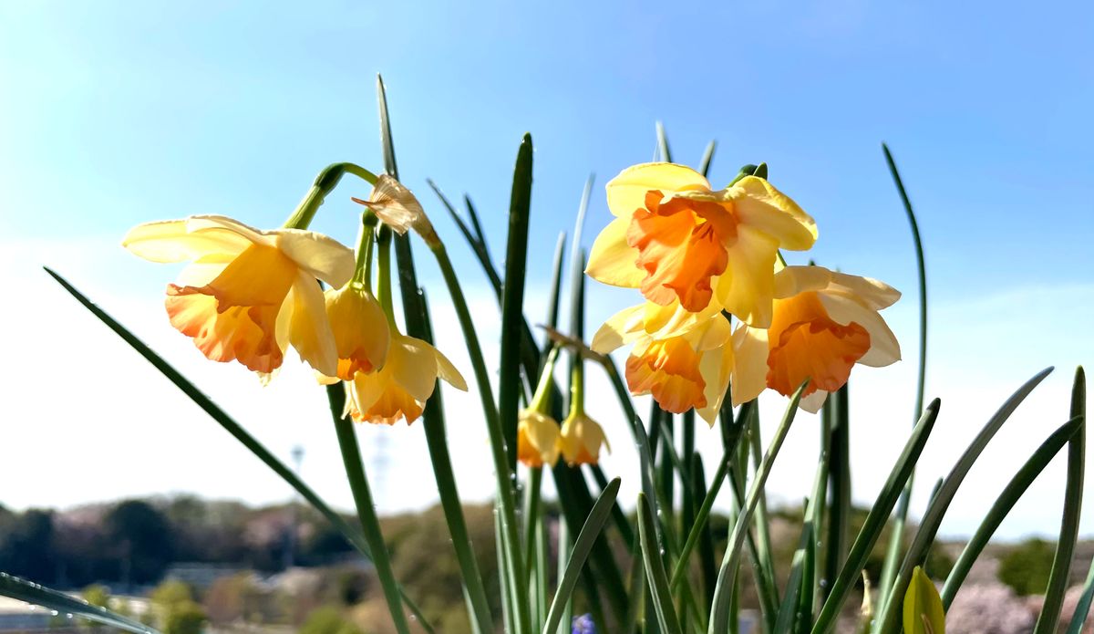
As far as I can tell, the narrow green foliage at pixel (920, 383) is 560 mm from the camera.
From the viewpoint of this photo, the cluster of daffodils at pixel (294, 307) is 384 mm away.
Taking depth into account, the narrow green foliage at pixel (920, 383) and the pale yellow petal at pixel (181, 241) are 363 mm apart.
Along the camera's viewing axis, the curved stem at pixel (323, 191) is 392 mm out.
Relative to the camera, point (676, 340) sits at a depth of 384 mm.
